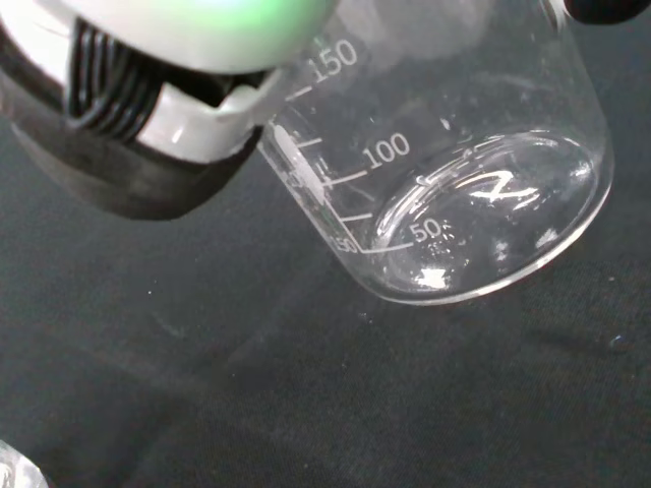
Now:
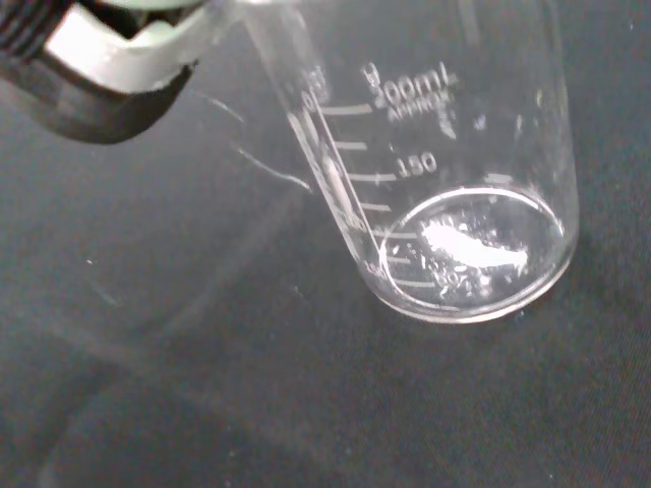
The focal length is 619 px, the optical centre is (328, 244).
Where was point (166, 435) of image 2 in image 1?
[240, 472]
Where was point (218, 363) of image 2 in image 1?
[288, 395]
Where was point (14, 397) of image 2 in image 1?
[81, 433]
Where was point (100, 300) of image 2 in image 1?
[162, 331]
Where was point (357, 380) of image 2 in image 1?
[440, 412]
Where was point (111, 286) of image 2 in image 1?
[172, 316]
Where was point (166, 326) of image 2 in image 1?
[231, 357]
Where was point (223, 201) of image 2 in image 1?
[280, 227]
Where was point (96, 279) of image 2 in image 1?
[157, 310]
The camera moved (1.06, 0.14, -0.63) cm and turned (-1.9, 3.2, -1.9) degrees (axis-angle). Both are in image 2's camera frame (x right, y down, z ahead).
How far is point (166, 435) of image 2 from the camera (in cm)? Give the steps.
Match in image 1: (240, 472)
Lens distortion: small
With the camera's turn undone = (240, 472) rotated by (1.9, -3.2, 1.9) degrees = (198, 447)
Shift in x = 198 - 166 = 32 px
Pixels from centre = 198 - 328 = -130 px
Depth = (focal length × move right - pixels from centre × move ahead) / shift = (619 × 1.06 - (-130) × (-0.63)) / 32 = (656.14 - 81.9) / 32 = 574.24 / 32 = 17.9 cm
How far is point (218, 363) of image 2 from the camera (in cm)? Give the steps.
Match in image 1: (288, 395)
Lens distortion: small
With the camera's turn undone = (288, 395) rotated by (1.9, -3.2, 1.9) degrees = (249, 372)
Shift in x = 249 - 218 = 31 px
Pixels from centre = 249 - 328 = -79 px
Depth = (focal length × move right - pixels from centre × move ahead) / shift = (619 × 1.06 - (-79) × (-0.63)) / 31 = (656.14 - 49.77) / 31 = 606.37 / 31 = 19.6 cm
